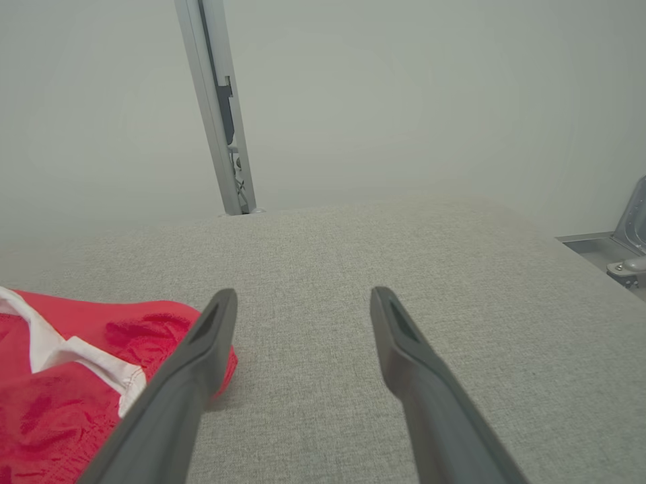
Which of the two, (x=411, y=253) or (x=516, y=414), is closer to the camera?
(x=516, y=414)

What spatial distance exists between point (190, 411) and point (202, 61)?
654 mm

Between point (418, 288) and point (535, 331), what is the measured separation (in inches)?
3.35

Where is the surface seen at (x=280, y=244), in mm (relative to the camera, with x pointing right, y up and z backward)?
(-45, -3, -346)

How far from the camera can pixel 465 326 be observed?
24.0 centimetres

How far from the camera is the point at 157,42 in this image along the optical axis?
0.56m

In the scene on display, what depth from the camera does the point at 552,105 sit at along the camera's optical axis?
712 mm

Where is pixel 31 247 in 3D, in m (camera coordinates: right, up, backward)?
(-0.354, -0.006, -0.373)

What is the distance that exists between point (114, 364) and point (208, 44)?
594 mm

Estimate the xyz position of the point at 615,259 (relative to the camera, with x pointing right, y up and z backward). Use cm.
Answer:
(73.7, -4.6, -86.8)

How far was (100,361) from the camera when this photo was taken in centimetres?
16.4

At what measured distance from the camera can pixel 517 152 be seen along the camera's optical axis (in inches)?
29.70

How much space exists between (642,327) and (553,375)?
0.332ft

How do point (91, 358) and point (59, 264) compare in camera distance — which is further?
point (59, 264)

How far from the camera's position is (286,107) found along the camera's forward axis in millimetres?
645

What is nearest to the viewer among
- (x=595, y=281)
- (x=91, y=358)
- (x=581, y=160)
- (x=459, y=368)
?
(x=91, y=358)

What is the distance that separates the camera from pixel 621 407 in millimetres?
187

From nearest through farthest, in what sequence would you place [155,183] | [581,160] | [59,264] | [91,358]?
[91,358], [59,264], [155,183], [581,160]

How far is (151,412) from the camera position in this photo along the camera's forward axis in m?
0.06

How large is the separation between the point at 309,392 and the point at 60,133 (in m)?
0.69

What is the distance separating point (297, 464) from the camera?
0.526 ft

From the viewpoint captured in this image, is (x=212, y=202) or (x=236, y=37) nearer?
(x=236, y=37)

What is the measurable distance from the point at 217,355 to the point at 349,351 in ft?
0.50
